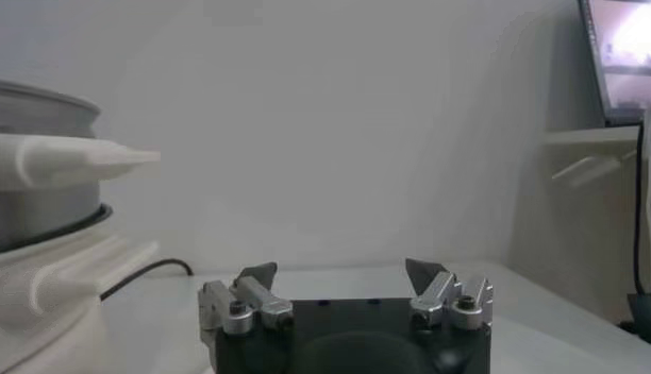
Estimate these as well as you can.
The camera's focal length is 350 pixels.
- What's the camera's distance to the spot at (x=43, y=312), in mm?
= 164
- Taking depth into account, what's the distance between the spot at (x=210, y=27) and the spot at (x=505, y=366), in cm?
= 55.3
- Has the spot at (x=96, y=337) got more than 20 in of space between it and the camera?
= No.
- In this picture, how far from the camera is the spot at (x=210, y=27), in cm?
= 51.0
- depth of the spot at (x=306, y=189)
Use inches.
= 22.3
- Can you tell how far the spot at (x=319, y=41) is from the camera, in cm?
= 54.0
